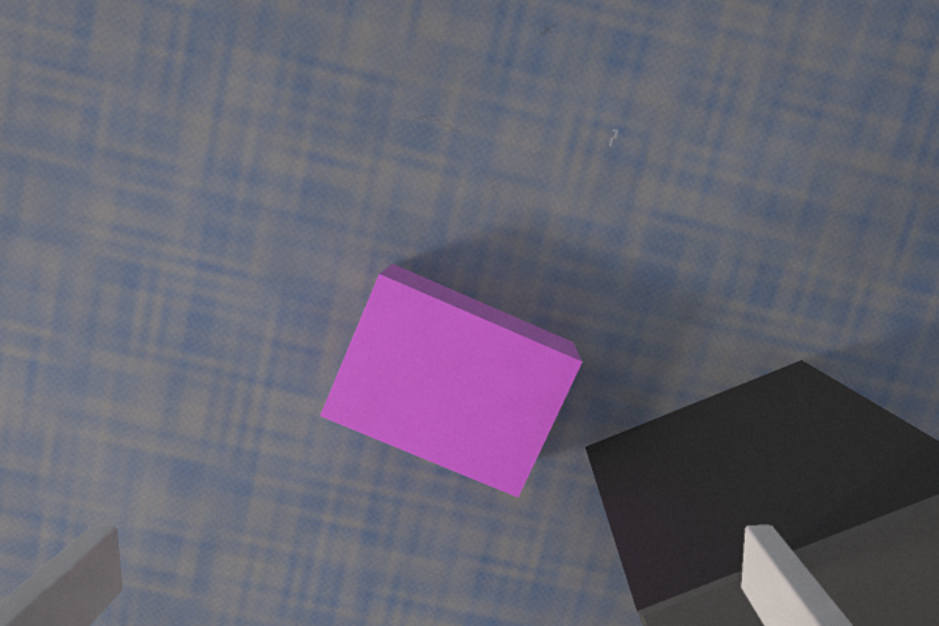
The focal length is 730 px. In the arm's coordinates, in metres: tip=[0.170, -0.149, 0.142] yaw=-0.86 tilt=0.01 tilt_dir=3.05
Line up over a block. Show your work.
Block: at (451, 380)
Where the gripper would land: (457, 432)
Gap right in the image ~ -0.002 m
Gap up in the image ~ 0.013 m
Image right, in the arm's axes = (cos(yaw), sin(yaw)) = (cos(-0.86), sin(-0.86)) = (0.652, -0.758)
Image up, in the arm's axes = (-sin(yaw), cos(yaw)) = (0.758, 0.652)
Move = gap right * image right + gap up * image up = -0.002 * (0.652, -0.758) + 0.013 * (0.758, 0.652) = (0.009, 0.010) m
New position = tip + move = (0.170, -0.149) + (0.009, 0.010) = (0.179, -0.139) m
Distance to move = sqrt(0.009**2 + 0.010**2) = 0.013 m
Lined up before moving (within 0.02 m)? 0.013 < 0.02, so yes
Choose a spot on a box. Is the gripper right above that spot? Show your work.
Box: at (826, 498)
Where the gripper would land: (457, 432)
Gap right in the image ~ 0.071 m
Gap up in the image ~ 0.005 m (measured in the arm's xy plane; from this camera angle, the point appears below the landing spot)
Image right, in the arm's axes = (cos(yaw), sin(yaw)) = (cos(-0.86), sin(-0.86)) = (0.652, -0.758)
Image up, in the arm's axes = (-sin(yaw), cos(yaw)) = (0.758, 0.652)
Move = gap right * image right + gap up * image up = 0.071 * (0.652, -0.758) + 0.005 * (0.758, 0.652) = (0.050, -0.051) m
New position = tip + move = (0.170, -0.149) + (0.050, -0.051) = (0.220, -0.200) m
Distance to move = sqrt(0.050**2 + (-0.051)**2) = 0.071 m
Lined up (within 0.02 m)? 0.071 >= 0.02, so no
